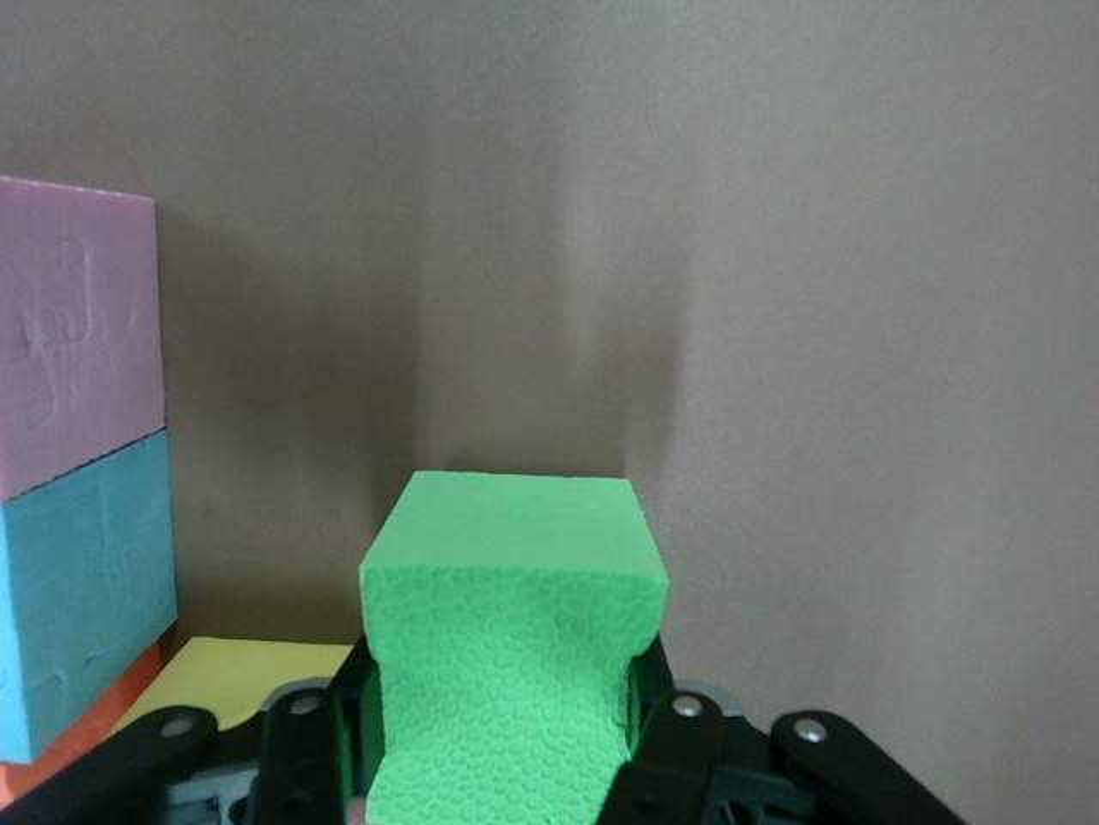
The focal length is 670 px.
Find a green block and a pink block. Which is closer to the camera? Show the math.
Green block: at (517, 588), depth: about 12.7 cm
Pink block: at (81, 373), depth: about 14.9 cm
Compare the depths: 12.7 < 14.9
Closer: green block
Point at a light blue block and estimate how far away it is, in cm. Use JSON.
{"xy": [86, 540], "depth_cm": 15.4}
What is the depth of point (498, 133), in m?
0.165
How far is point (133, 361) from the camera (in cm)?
16.7
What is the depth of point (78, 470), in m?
0.150
